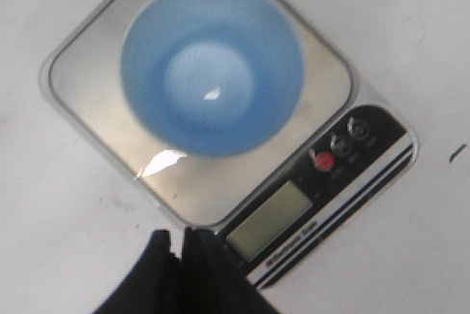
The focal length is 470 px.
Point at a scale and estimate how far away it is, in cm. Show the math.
Location: (272, 197)
Endpoints: (148, 192), (311, 28)
Apparent span = √((311 − 148)² + (192 − 28)²) = 231 px
True span ≈ 13.4 cm
Distance from the camera = focal length × true span ÷ apparent span = 470 × 13.4 ÷ 231 = 27.3 cm
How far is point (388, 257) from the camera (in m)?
0.311
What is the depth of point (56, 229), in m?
0.322
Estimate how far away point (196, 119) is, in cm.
25.3
